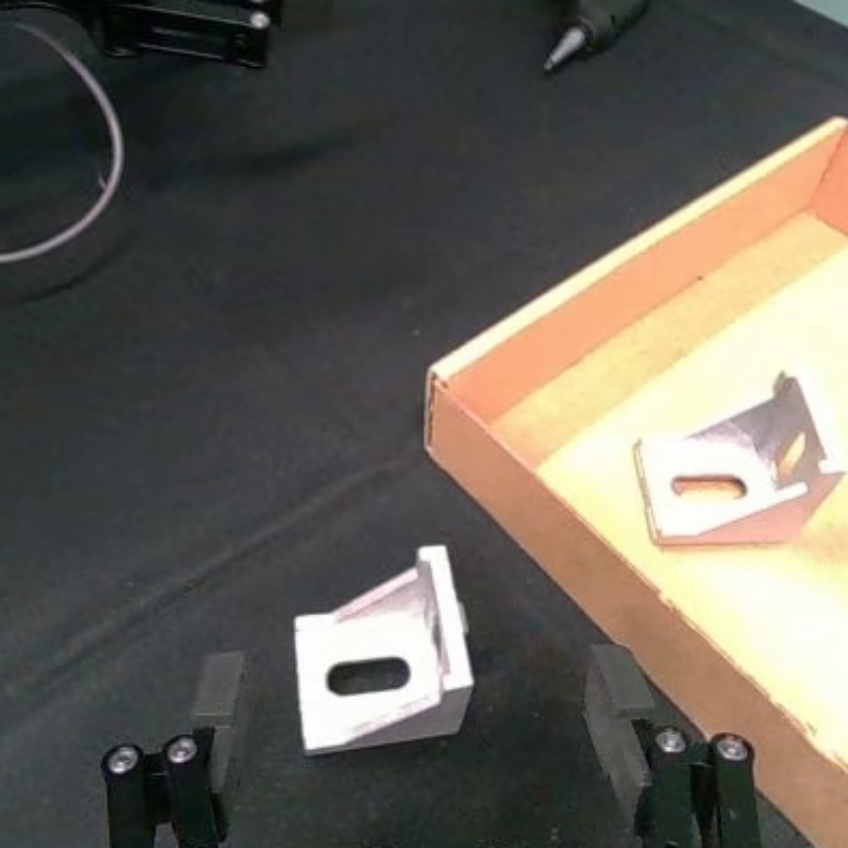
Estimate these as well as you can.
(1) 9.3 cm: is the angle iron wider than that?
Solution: no
